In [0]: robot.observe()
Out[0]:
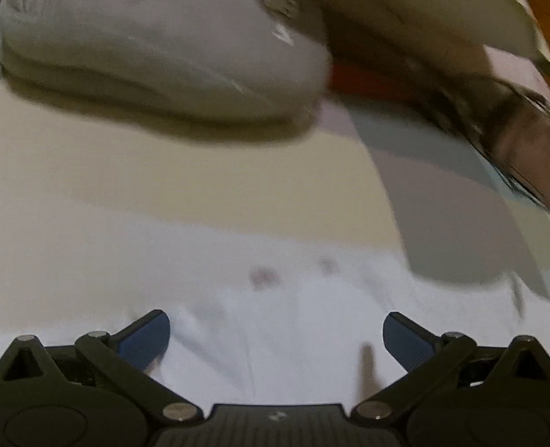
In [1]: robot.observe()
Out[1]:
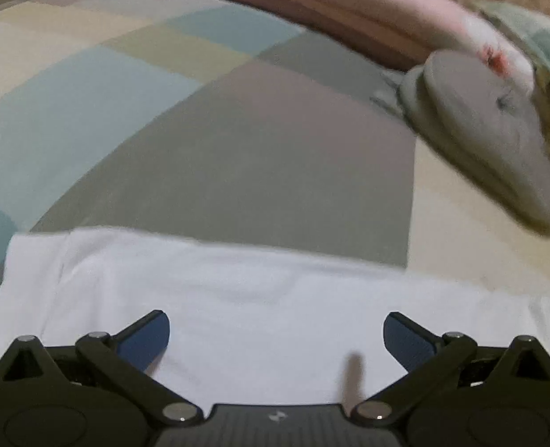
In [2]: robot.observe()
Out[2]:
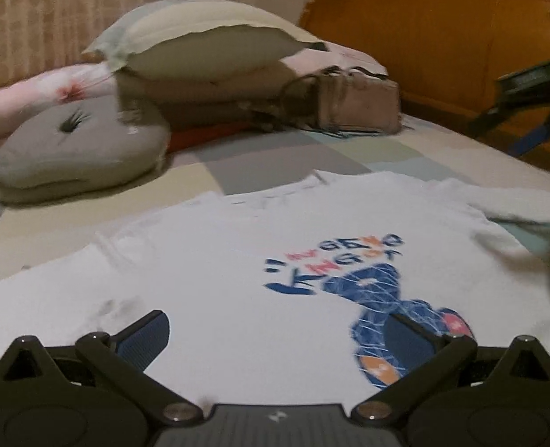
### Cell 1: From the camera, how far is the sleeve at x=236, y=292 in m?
0.165 meters from the camera.

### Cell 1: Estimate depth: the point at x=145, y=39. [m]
Its depth is about 0.349 meters.

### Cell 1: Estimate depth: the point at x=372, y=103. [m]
The depth is 0.403 meters.

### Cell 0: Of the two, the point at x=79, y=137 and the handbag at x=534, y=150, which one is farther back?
It would be the handbag at x=534, y=150.

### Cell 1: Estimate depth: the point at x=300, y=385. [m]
0.142 meters.

